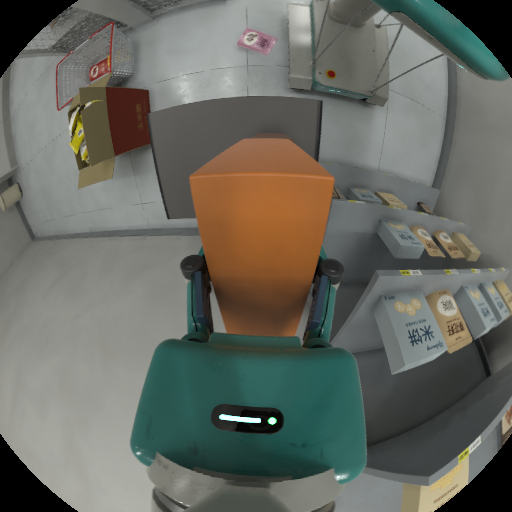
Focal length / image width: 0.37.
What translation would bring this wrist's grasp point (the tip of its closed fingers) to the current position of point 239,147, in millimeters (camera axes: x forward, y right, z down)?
(-16, -17, -70)

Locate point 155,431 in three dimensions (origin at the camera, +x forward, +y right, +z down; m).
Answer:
(0.030, -0.028, 0.048)

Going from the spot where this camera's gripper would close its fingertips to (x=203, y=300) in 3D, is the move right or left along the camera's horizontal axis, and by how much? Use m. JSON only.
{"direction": "left", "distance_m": 0.031}

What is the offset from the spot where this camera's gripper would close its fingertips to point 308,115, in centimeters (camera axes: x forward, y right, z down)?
(16.8, 10.4, -28.4)

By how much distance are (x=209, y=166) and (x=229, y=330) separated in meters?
0.113

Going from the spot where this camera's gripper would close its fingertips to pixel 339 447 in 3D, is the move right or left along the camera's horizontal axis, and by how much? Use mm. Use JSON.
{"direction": "right", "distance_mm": 16}

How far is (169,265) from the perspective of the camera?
992mm

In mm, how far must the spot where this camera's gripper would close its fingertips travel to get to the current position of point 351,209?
595

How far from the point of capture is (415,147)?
0.752m

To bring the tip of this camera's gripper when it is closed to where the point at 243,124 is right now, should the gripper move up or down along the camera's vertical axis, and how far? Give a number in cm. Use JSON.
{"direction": "up", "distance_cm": 26.8}

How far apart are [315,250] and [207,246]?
4.8cm

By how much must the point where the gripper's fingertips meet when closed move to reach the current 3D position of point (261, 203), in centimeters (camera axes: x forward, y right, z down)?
(-6.8, -0.3, -1.2)

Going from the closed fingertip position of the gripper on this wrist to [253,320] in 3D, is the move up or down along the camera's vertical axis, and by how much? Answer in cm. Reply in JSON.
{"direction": "down", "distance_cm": 5.1}

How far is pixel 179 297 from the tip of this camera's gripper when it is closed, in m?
0.802

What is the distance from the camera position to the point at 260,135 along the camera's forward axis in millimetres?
256

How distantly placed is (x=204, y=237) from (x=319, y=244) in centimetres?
5.0

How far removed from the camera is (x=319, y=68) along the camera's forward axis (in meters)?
0.465

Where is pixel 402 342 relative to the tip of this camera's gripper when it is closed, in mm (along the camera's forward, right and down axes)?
(116, 271, 171)

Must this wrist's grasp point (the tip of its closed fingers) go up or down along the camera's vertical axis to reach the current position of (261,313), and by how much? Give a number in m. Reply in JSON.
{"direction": "down", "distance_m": 0.044}

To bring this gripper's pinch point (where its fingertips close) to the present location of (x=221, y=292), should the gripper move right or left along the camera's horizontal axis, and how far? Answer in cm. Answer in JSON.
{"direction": "left", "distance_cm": 2.5}
